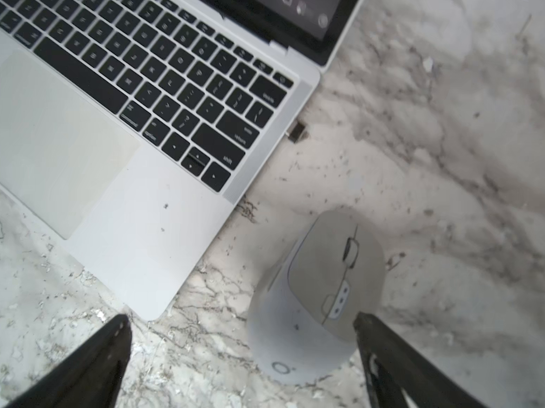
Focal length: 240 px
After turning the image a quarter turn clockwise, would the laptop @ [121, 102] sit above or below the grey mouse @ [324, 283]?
above
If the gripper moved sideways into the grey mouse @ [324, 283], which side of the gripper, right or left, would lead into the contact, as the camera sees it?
right
